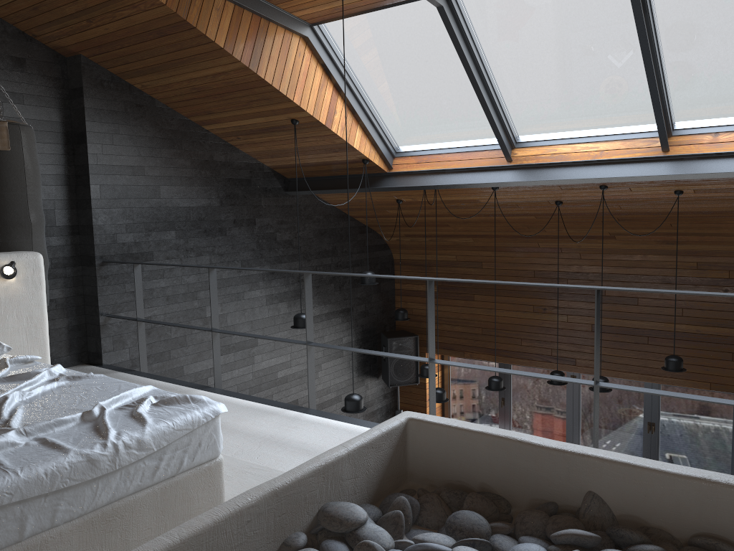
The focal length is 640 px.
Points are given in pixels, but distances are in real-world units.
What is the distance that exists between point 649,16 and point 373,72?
93.8 inches

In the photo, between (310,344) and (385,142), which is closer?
(310,344)

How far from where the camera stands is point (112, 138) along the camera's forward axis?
5506 millimetres

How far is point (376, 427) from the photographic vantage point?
7.04 ft

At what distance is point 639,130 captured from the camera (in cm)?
518

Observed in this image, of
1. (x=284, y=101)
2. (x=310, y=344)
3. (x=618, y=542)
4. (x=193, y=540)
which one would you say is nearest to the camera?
(x=193, y=540)

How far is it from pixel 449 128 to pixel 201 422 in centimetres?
446

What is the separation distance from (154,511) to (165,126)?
15.0 ft

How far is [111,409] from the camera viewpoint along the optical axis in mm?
2251

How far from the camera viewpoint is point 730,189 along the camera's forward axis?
5.35 metres

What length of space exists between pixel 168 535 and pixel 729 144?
15.9 ft

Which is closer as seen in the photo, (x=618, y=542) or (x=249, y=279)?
(x=618, y=542)

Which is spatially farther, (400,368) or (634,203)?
(400,368)

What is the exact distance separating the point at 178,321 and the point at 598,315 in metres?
4.26

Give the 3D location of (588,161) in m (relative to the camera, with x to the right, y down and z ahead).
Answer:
(1.86, -0.95, 5.36)

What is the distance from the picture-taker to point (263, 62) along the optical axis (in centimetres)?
504

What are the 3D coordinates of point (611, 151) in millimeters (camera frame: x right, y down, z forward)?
(2028, -1014, 5267)

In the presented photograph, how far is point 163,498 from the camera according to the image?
2101mm

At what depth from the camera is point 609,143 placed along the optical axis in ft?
17.4

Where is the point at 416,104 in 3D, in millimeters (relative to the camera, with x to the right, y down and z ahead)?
(457, -1578, 5913)

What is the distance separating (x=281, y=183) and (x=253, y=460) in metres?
4.38

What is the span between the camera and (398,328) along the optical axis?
366 inches

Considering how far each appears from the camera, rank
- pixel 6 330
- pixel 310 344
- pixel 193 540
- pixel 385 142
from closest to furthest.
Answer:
pixel 193 540 → pixel 6 330 → pixel 310 344 → pixel 385 142
